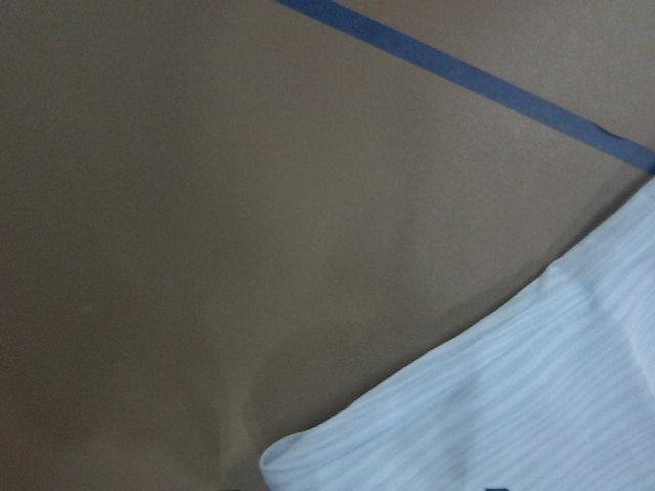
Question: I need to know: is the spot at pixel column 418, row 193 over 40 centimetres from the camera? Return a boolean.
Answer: False

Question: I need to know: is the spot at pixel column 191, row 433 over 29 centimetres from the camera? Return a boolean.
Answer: False

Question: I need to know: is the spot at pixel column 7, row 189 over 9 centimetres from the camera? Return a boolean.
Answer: True

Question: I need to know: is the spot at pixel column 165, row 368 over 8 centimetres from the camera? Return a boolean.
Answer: True

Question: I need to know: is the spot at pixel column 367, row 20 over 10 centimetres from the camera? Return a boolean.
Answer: True

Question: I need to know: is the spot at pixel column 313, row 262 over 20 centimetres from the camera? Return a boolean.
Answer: False

